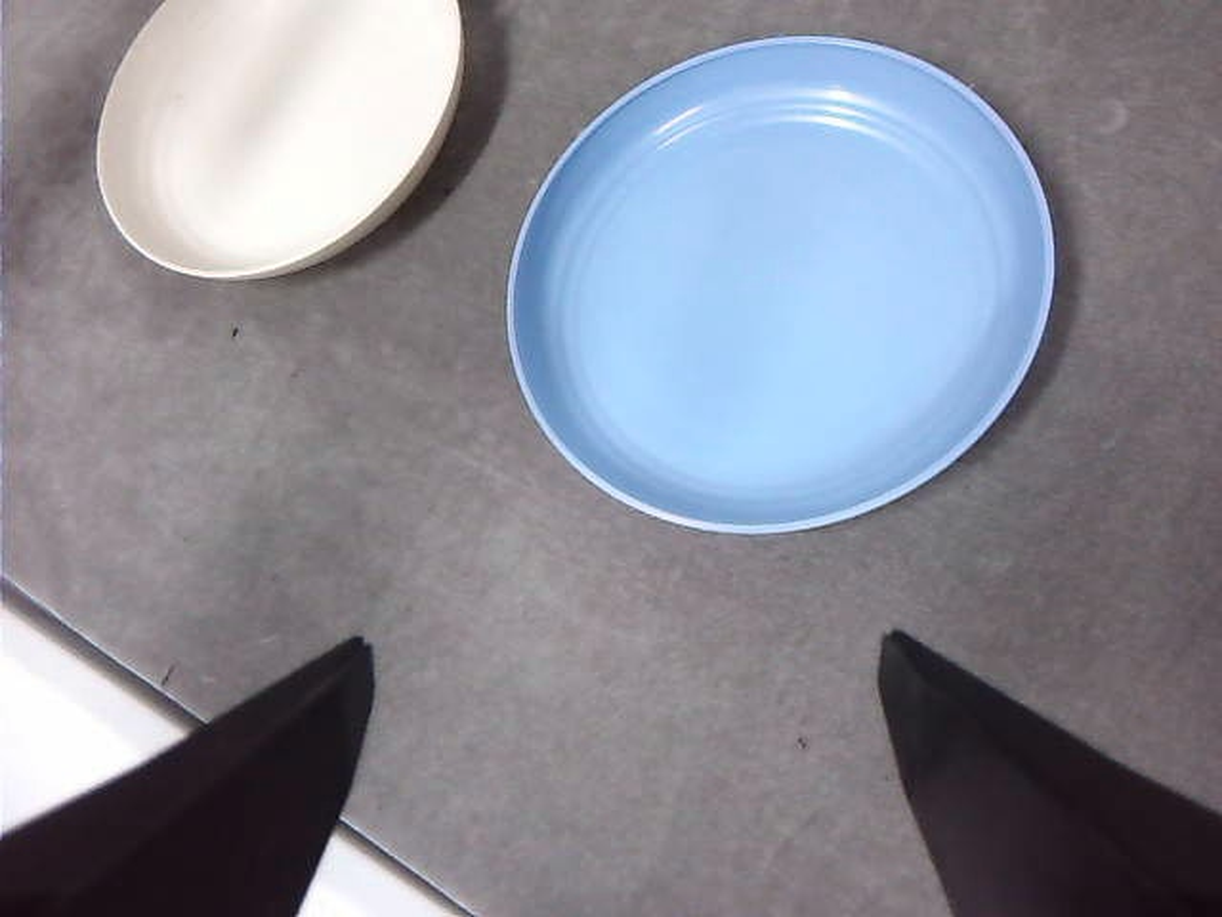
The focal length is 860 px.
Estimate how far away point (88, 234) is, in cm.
45.9
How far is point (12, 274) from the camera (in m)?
0.465
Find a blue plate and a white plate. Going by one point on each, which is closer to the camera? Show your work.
Blue plate: pixel (785, 277), depth ≈ 33.8 cm
White plate: pixel (283, 132), depth ≈ 41.7 cm
Compare the depths: 33.8 < 41.7
Closer: blue plate
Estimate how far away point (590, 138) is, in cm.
35.6
